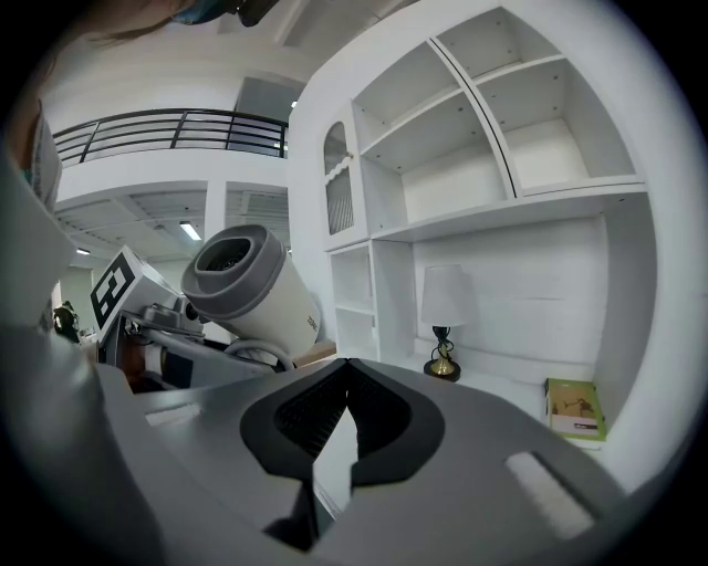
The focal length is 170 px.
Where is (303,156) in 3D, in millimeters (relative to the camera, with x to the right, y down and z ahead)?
(-519, -1285, 1505)

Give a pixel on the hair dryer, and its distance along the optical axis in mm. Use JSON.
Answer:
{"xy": [249, 292], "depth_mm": 77}

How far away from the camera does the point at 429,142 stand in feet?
1.465

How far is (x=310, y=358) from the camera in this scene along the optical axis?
919mm

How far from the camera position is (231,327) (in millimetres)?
87

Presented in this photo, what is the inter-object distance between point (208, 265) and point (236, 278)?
0.040m

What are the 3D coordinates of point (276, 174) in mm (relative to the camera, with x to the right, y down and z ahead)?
(-998, -1353, 1865)

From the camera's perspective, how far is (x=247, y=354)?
0.325ft

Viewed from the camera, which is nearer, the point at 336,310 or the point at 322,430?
the point at 322,430

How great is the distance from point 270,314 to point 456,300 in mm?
485

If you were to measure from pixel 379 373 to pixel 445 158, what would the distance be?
2.432 ft

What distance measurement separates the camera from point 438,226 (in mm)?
406

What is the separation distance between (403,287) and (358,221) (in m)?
0.305

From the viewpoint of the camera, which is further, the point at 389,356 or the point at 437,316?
the point at 389,356

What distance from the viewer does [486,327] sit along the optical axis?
0.483 meters

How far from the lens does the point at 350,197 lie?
0.589m

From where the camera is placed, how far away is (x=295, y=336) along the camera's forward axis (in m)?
0.120

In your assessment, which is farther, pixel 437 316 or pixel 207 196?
pixel 207 196
